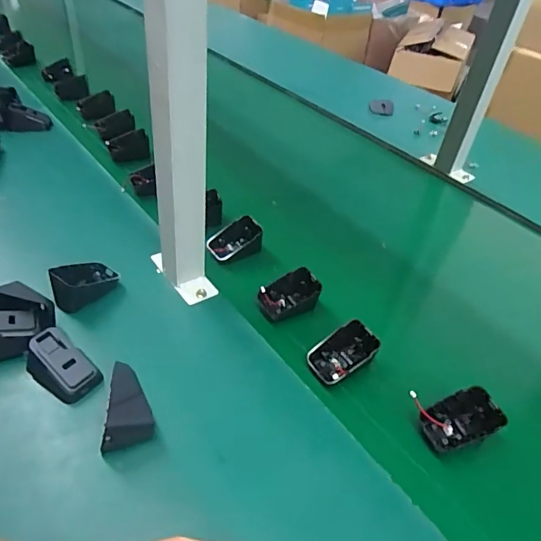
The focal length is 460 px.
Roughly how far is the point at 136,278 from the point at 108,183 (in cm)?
21.6

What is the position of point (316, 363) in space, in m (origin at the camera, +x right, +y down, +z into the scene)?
(0.050, 0.101, 0.496)

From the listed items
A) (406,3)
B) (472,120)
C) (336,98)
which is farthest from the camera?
(406,3)

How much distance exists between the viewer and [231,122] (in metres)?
1.032

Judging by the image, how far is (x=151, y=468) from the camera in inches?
15.30

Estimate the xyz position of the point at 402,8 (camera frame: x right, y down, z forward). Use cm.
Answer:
(65.5, -129.4, 226.1)

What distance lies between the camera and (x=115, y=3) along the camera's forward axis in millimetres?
1489

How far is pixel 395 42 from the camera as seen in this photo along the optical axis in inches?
87.80

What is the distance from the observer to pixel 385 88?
1.135 metres

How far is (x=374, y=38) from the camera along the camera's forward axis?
2.211m

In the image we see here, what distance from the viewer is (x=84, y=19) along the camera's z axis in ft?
5.451

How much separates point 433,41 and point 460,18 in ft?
1.220

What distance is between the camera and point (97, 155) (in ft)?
2.591

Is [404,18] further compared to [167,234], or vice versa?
[404,18]

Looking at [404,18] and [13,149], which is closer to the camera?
[13,149]

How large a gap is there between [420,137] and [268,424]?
806 mm

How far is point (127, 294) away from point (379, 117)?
79.7 centimetres

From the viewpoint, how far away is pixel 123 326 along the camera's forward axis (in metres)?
0.517

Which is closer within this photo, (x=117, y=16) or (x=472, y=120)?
(x=472, y=120)

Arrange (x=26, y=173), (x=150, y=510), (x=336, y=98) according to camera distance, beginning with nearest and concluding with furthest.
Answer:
(x=150, y=510) < (x=26, y=173) < (x=336, y=98)

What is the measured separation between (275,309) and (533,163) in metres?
0.813

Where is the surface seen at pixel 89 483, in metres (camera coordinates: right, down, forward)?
(-0.147, 0.172, 0.370)

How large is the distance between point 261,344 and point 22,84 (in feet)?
2.606
